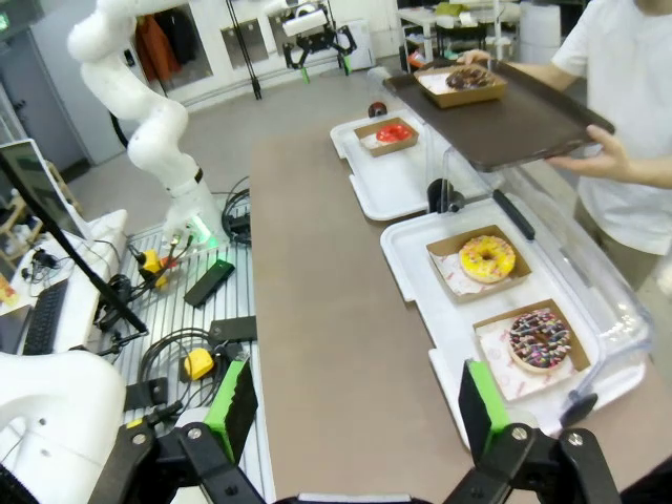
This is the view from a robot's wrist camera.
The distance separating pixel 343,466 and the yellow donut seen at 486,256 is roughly 0.407 meters.
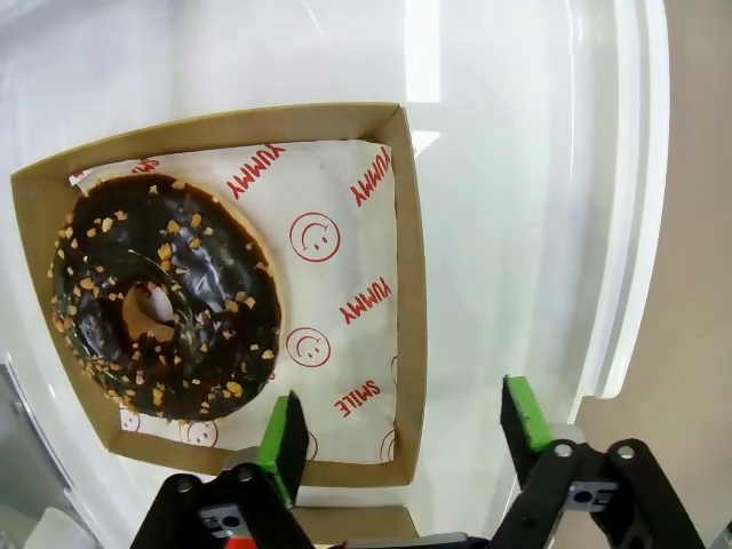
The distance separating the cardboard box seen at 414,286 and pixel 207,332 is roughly 0.068 meters.
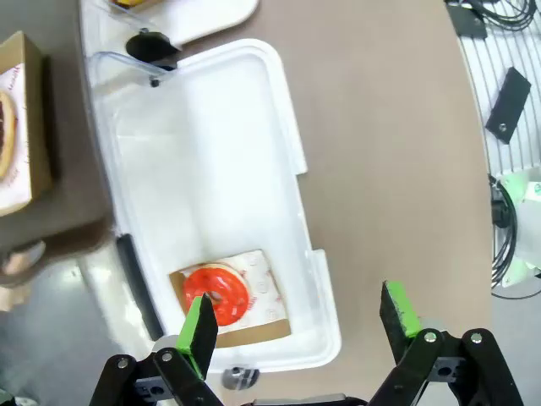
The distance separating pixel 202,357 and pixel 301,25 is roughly 0.386 meters.
